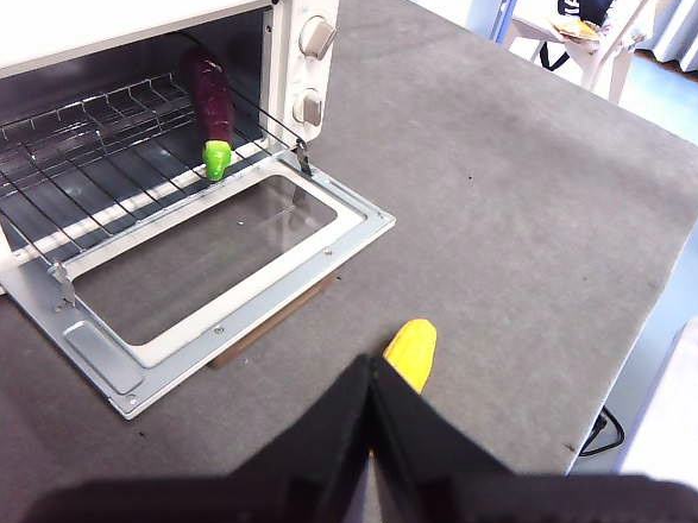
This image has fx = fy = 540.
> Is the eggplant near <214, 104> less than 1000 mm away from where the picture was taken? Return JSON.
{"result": true}
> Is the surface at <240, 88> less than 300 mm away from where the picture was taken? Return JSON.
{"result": false}
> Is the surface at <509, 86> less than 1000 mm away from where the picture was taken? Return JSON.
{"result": true}
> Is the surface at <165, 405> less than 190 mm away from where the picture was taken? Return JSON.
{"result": false}
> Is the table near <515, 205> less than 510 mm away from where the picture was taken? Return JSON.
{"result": false}
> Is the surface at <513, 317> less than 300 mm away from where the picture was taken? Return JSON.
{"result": false}
